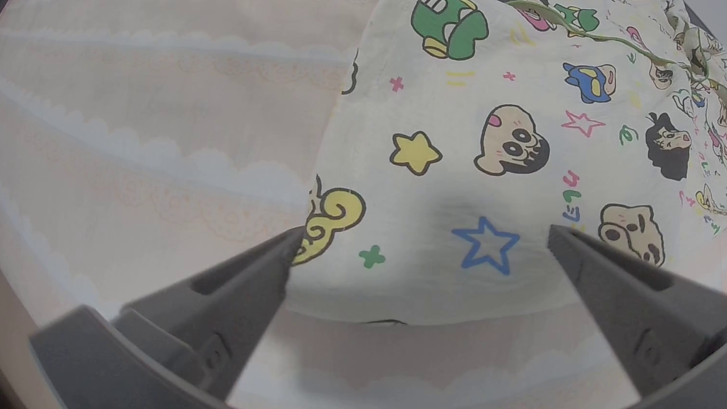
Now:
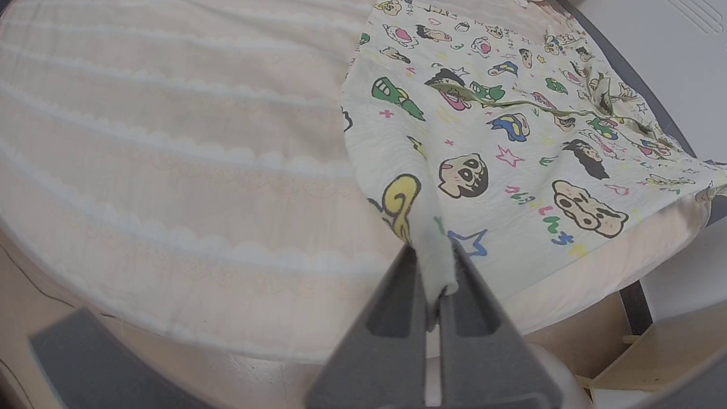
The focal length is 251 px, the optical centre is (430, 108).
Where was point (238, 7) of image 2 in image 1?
out of view
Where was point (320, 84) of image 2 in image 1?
[321, 23]
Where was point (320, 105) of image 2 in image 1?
[316, 58]
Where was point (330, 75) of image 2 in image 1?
[339, 9]
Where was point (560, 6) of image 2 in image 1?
out of view
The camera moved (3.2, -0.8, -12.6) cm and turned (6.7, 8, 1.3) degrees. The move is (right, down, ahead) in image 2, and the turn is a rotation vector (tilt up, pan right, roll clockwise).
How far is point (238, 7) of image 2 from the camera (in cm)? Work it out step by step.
In image 1: out of view, so can't triangulate
Depth by eye ≈ 30.3 cm
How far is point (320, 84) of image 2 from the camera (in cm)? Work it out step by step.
In image 1: (321, 23)
Lens distortion: too large to triangulate
Depth by eye ≈ 26.8 cm
